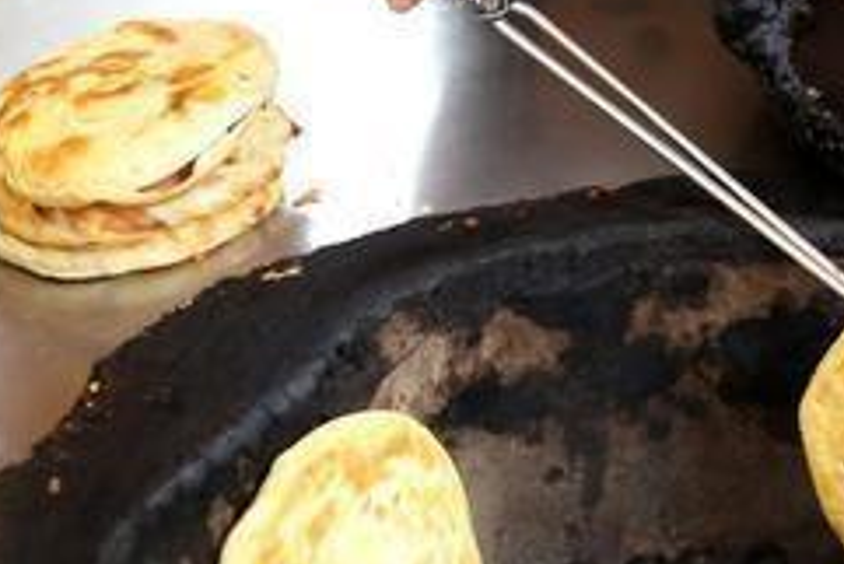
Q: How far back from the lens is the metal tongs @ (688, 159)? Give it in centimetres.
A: I'd estimate 78.5 cm.
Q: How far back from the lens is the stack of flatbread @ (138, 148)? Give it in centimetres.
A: I'd estimate 86.2 cm.
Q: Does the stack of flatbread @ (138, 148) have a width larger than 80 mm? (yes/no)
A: yes
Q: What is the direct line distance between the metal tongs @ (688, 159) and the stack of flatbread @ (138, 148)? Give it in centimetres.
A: I get 20.4 cm.
